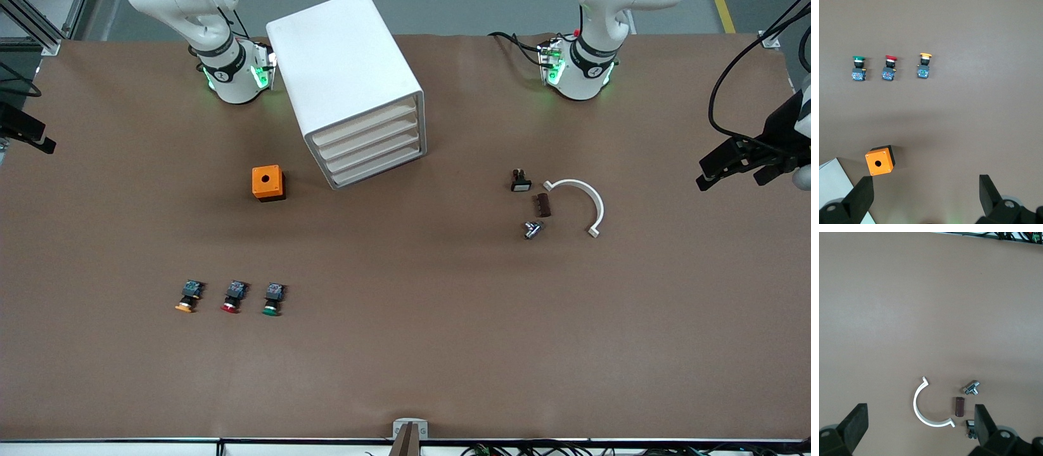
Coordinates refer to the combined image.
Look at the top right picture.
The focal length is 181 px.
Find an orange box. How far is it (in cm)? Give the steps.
Position in the image: (880, 160)
Endpoints: (867, 164), (892, 158)
Span in pixels = √((892 − 867)² + (164 − 158)²) = 26 px
Real span ≈ 8.4 cm
Depth = focal length × real span / span in pixels = 181 × 8.4 / 26 = 58.5 cm
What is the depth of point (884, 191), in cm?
68.6
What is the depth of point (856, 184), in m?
0.68
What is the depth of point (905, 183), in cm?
68.0
